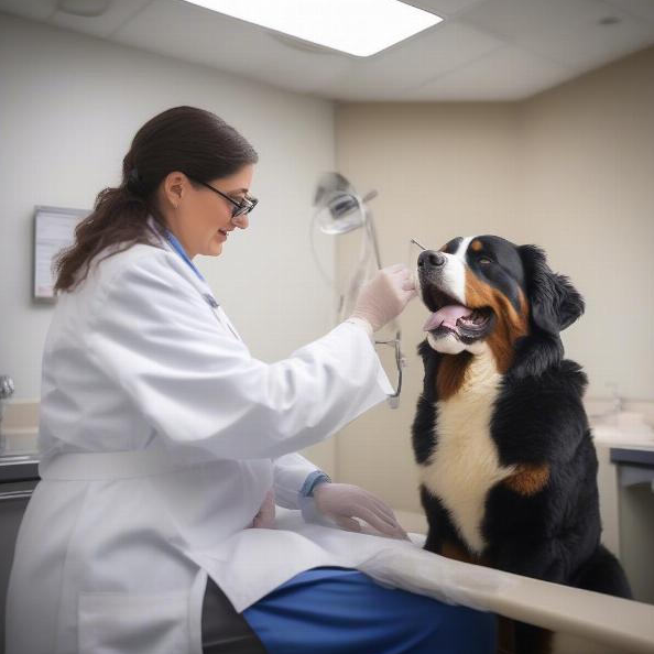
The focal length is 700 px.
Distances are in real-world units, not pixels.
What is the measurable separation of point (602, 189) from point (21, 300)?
2.24m

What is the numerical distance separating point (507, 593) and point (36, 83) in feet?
8.19

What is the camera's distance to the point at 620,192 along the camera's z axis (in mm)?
2733

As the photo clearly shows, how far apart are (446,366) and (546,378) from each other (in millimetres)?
162

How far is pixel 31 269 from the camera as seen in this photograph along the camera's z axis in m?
2.57

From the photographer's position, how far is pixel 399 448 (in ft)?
8.93

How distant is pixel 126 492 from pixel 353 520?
1.37 feet

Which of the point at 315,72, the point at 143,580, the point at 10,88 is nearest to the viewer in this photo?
the point at 143,580

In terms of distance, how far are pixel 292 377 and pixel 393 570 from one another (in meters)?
0.31

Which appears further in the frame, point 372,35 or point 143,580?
point 372,35

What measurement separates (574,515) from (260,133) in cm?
249

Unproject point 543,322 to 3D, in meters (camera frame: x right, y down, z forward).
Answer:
(0.34, -0.01, 1.10)

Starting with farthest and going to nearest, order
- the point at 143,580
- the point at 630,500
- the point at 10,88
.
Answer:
the point at 10,88, the point at 630,500, the point at 143,580

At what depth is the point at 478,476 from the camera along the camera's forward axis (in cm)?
108

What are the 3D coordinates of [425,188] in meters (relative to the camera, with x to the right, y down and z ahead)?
(0.38, -0.53, 2.69)

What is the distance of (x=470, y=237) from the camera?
3.87ft

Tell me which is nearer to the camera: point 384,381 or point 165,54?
point 384,381

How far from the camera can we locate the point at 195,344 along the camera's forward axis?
1015mm

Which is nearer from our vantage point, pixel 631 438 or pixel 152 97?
pixel 631 438

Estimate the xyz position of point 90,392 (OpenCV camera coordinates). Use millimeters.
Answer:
(-366, 102, 1082)

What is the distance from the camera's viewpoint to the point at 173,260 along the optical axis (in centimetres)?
110

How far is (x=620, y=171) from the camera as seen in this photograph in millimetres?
2729

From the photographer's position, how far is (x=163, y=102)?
2.90 meters
